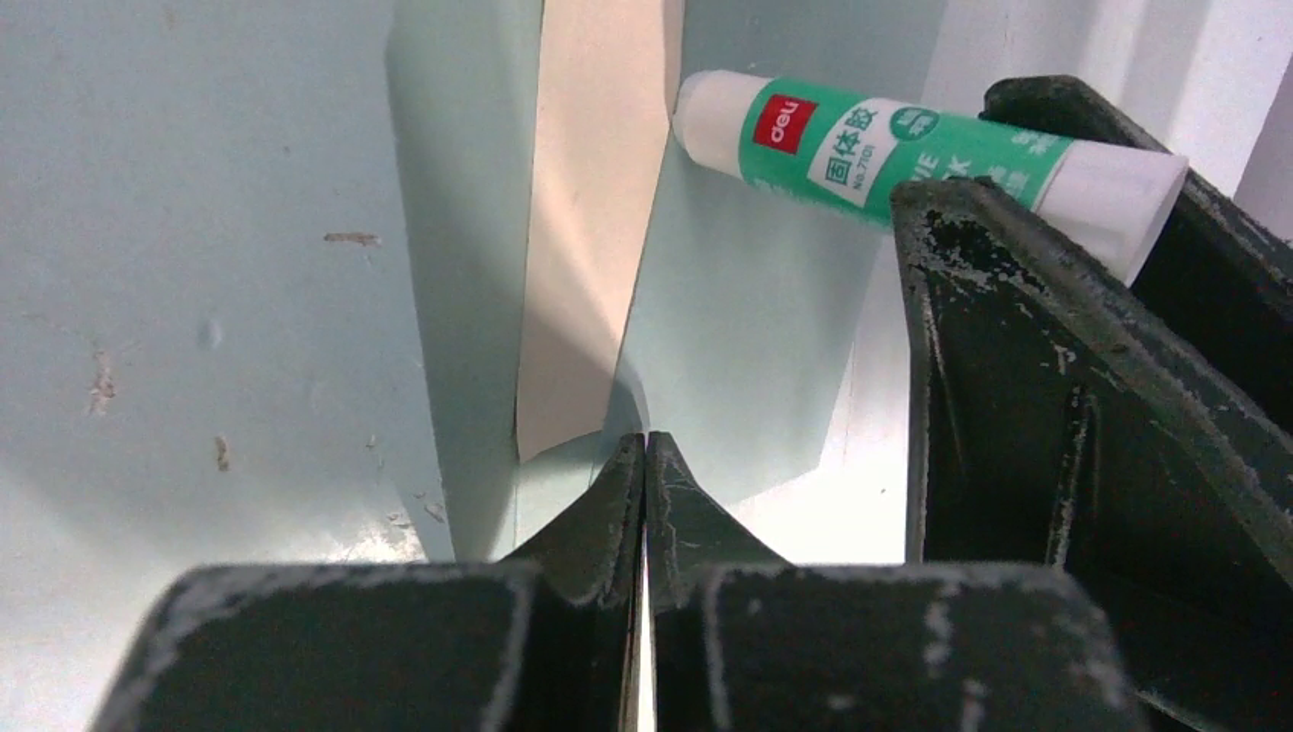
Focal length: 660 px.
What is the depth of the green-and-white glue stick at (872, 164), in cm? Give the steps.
Actual size ~ 8.0 cm
Edge pixels: (673, 125), (1164, 222)
Size in the image = sqrt((1164 - 673)**2 + (222 - 125)**2) = 500 px
Depth = focal length * actual size / size in the image = 660 * 8.0 / 500 = 10.6 cm
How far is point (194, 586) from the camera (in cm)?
3.4
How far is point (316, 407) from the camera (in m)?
0.104
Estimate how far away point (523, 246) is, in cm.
11.6
